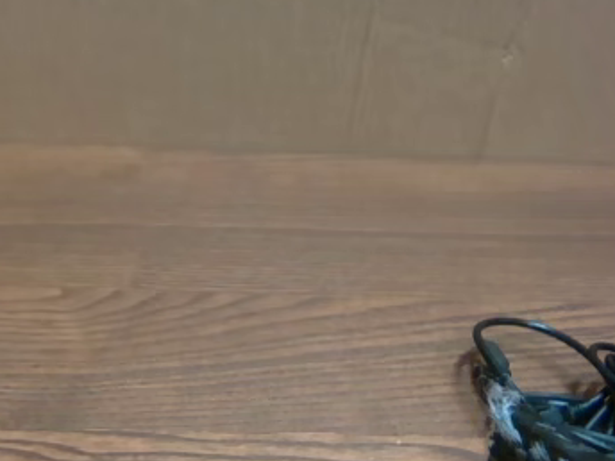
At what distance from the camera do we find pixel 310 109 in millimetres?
615

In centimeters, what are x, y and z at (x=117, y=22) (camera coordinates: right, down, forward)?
(-18.2, -20.0, 53.4)

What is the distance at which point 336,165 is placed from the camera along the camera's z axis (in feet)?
2.001

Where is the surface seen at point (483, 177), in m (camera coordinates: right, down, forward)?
(0.174, -0.053, 0.620)

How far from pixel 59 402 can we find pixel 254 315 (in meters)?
0.136

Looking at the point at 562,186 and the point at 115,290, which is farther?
the point at 562,186

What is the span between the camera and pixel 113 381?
31.7 cm

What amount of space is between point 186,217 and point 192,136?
0.504 ft

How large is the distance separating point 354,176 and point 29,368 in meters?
0.370

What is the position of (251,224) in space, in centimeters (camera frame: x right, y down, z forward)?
(-4.8, -0.5, 48.4)

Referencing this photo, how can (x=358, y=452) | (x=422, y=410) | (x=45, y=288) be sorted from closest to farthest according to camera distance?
1. (x=358, y=452)
2. (x=422, y=410)
3. (x=45, y=288)

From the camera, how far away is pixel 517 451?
0.094 m

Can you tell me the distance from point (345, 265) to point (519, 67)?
0.321 meters

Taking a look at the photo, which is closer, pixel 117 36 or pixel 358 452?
pixel 358 452

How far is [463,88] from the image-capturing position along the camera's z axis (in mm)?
632

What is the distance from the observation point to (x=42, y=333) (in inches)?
13.40

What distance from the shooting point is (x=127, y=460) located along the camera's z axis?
0.901 feet

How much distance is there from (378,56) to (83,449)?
0.465 meters

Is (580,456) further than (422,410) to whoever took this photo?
No

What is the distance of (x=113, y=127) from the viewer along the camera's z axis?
58.7 centimetres

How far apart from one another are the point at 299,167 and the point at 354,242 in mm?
144

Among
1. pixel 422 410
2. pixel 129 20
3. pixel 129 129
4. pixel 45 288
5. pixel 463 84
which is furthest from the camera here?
pixel 463 84

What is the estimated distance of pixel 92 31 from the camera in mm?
535
